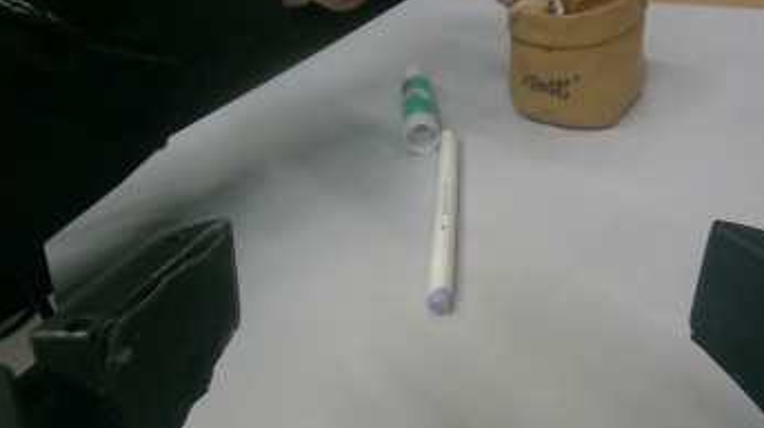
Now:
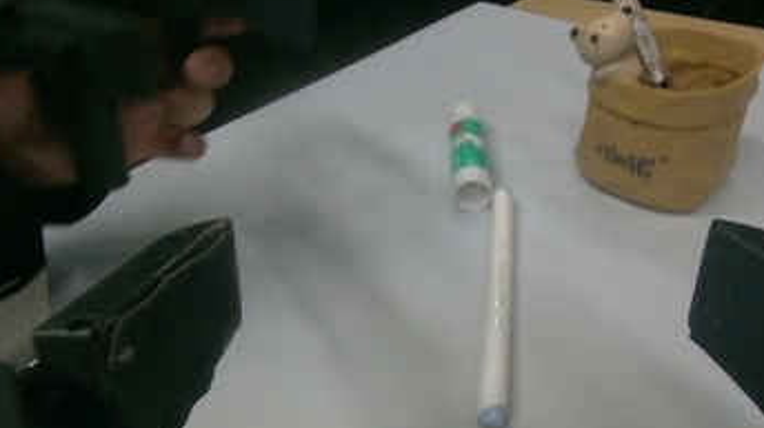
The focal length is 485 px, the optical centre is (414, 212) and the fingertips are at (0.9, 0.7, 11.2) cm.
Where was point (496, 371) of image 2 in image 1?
[442, 261]
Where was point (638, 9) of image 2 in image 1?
out of view
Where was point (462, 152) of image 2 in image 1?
[411, 103]
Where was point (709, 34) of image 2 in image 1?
out of view
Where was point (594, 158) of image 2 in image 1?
[522, 91]
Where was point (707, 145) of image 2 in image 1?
[610, 58]
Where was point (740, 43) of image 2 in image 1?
out of view
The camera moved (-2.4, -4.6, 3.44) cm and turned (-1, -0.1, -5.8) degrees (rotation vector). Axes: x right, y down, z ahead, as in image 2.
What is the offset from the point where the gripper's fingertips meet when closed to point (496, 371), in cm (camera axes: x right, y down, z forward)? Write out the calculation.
Match in image 1: (442, 261)
Lens distortion: small
Without the rotation = (442, 261) rotated by (1, 0.1, 5.8) degrees = (438, 255)
Shift in y = 255 - 371 = -116 px
Pixels from centre = 255 - 212 = 43 px
Depth = (focal length * move down - pixels from centre * move ahead) / shift = (485 * (-4.6) - 43 * 3.44) / (-116) = (-2231 - 147.92) / (-116) = -2378.92 / (-116) = 20.5 cm
Right of the camera = (x - centre x) * depth / focal length = (496 - 414) * 20.5 / 485 = 3.5 cm
Down from the camera = (y - centre y) * depth / focal length = (371 - 212) * 20.5 / 485 = 6.7 cm
From the fingertips = (right, down, depth) - fingertips = (3.5, 6.7, 20.5) - (0.9, 0.7, 11.2) = (2.6, 6.0, 9.3) cm
Between the fingers? no
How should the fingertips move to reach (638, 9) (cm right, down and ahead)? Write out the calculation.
Match in image 1: out of view, so can't triangulate
Depth by eye ~ 23.3 cm
Right of the camera = (x - centre x) * depth / focal length = (638 - 414) * 23.3 / 485 = 10.8 cm
Down from the camera = (y - centre y) * depth / focal length = (9 - 212) * 23.3 / 485 = -9.8 cm
From the fingertips = (right, down, depth) - fingertips = (10.8, -9.8, 23.3) - (0.9, 0.7, 11.2) = (9.9, -10.5, 12.1) cm
Between the fingers? no
